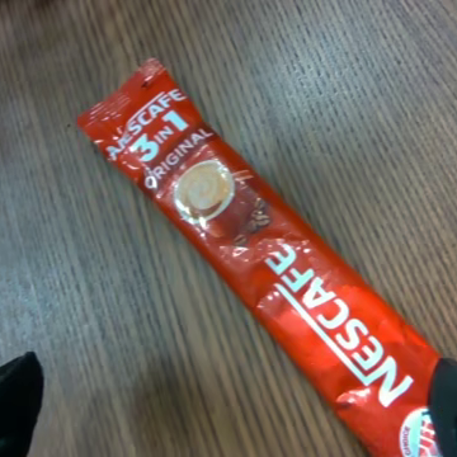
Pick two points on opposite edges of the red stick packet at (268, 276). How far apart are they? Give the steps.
Physical span ≈ 2.8 cm
Edges: (243, 300), (315, 234)
Span in the image = √((315 - 243)² + (300 - 234)²) = 98 px
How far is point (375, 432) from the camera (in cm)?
10.3
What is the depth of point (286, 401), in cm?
11.3
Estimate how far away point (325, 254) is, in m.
0.12
